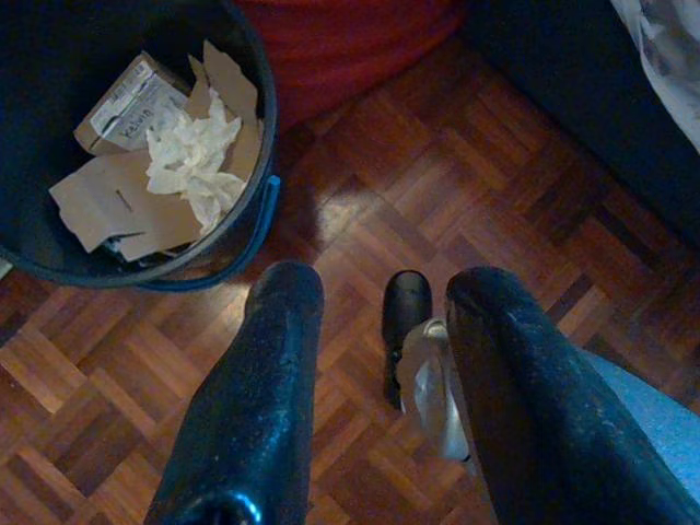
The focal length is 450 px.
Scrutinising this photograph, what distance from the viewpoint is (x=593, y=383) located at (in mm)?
61

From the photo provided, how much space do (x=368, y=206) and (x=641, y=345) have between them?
452mm

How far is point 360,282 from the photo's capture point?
2.130 ft

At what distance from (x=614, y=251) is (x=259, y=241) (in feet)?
1.726

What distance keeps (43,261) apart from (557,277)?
0.637m

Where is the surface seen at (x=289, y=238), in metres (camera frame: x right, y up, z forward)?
(-0.088, 0.035, 0.657)

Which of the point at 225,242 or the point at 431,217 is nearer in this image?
the point at 225,242

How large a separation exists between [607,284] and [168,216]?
24.02 inches

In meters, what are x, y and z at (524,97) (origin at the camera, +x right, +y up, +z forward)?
(0.265, 0.248, 0.653)

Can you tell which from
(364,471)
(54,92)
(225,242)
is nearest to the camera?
(225,242)

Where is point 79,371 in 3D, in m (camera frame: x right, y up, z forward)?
(-0.406, -0.164, 0.662)

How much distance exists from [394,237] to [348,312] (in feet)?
0.423

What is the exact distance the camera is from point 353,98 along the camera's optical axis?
2.157 feet

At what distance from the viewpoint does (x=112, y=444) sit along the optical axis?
65.1 centimetres

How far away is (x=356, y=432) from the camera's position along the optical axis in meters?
0.638

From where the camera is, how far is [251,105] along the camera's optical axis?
18.29 inches

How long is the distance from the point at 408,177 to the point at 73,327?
1.814ft

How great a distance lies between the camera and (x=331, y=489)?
2.082 feet

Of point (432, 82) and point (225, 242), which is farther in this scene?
point (432, 82)

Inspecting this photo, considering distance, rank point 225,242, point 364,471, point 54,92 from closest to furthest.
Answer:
point 225,242, point 54,92, point 364,471

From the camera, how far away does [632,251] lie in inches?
25.23

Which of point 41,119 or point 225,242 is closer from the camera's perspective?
point 225,242

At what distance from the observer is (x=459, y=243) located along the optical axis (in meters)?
0.647
